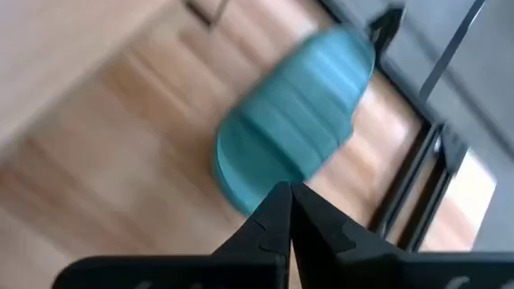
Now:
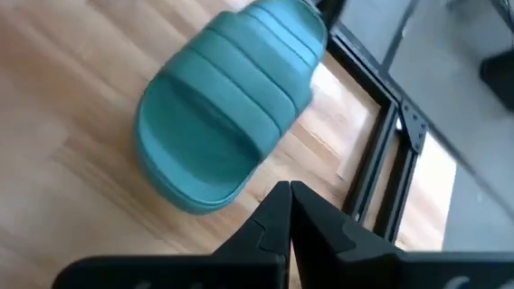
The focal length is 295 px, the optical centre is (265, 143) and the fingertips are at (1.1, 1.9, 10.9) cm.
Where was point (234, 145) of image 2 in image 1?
[286, 169]
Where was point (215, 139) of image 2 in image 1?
[272, 164]
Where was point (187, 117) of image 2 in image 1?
[252, 145]
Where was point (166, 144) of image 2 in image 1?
[236, 164]
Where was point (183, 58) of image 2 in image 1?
[253, 100]
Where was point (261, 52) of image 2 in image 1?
[315, 96]
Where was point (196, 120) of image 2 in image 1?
[259, 149]
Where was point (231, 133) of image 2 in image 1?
[284, 161]
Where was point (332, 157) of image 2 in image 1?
[368, 172]
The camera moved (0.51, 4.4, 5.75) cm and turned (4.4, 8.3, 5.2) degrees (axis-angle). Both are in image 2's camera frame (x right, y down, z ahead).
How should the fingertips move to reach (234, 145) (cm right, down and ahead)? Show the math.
In image 1: (286, 169)
Lens distortion: small
Without the rotation = (286, 169) rotated by (-4.4, -8.3, -5.2) degrees = (247, 192)
Disparity in y = 192 - 145 = 47 px
Pixels from centre = 192 - 143 = 49 px
Depth = (focal length * move down - pixels from centre * move ahead) / disparity = (295 * 4.4 - 49 * 5.75) / 47 = (1298 - 281.75) / 47 = 1016.25 / 47 = 21.6 cm
Right of the camera = (x - centre x) * depth / focal length = (234 - 265) * 21.6 / 295 = -2.3 cm
Down from the camera = (y - centre y) * depth / focal length = (145 - 143) * 21.6 / 295 = 0.1 cm
Offset = (right, down, depth) - fingertips = (-2.3, 0.1, 21.6) - (1.1, 1.9, 10.9) = (-3.4, -1.8, 10.7) cm
Between the fingers? no
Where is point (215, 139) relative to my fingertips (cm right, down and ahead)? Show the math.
In image 1: (272, 164)
Lens distortion: small
Without the rotation = (272, 164) rotated by (-4.4, -8.3, -5.2) degrees = (232, 188)
Disparity in y = 188 - 139 = 49 px
Pixels from centre = 188 - 143 = 45 px
Depth = (focal length * move down - pixels from centre * move ahead) / disparity = (295 * 4.4 - 45 * 5.75) / 49 = (1298 - 258.75) / 49 = 1039.25 / 49 = 21.2 cm
Right of the camera = (x - centre x) * depth / focal length = (215 - 265) * 21.2 / 295 = -3.6 cm
Down from the camera = (y - centre y) * depth / focal length = (139 - 143) * 21.2 / 295 = -0.3 cm
Offset = (right, down, depth) - fingertips = (-3.6, -0.3, 21.2) - (1.1, 1.9, 10.9) = (-4.7, -2.2, 10.3) cm
Between the fingers? no
